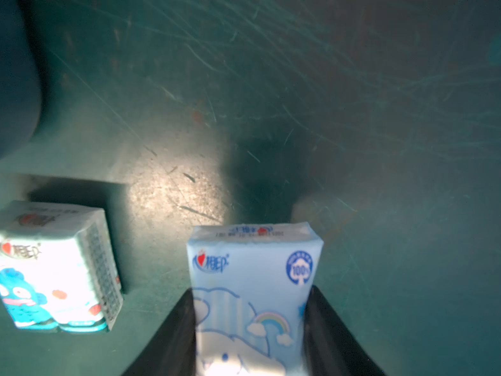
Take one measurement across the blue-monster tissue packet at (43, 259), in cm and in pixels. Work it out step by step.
True size ≈ 7.2 cm
Edge pixels: (31, 202), (59, 329)
Apparent size = √((59 - 31)² + (329 - 202)²) = 130 px
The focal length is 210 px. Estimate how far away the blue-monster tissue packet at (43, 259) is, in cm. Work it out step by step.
Depth = focal length × true size / apparent size = 210 × 7.2 / 130 = 11.6 cm
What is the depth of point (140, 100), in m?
0.106
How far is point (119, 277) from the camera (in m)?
0.147
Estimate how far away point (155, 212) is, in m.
0.129
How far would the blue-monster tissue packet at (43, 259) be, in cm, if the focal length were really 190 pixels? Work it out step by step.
Depth = focal length × true size / apparent size = 190 × 7.2 / 130 = 10.5 cm
